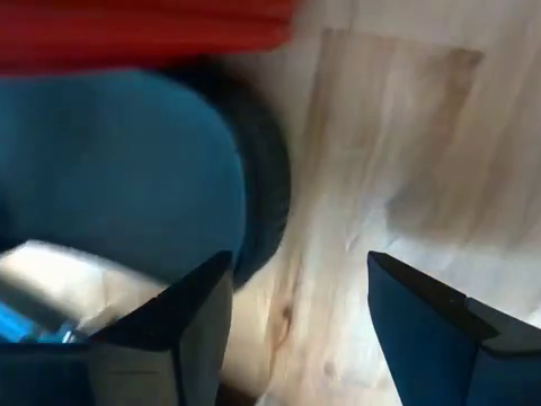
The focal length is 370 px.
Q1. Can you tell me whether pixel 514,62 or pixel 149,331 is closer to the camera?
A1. Pretty sure it's pixel 149,331.

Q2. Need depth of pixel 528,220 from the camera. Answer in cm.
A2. Maybe 11.7 centimeters.

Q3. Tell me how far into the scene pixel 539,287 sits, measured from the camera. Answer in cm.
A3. 12.3 centimeters, roughly.

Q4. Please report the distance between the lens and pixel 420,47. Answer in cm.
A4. The depth is 11.3 centimeters.

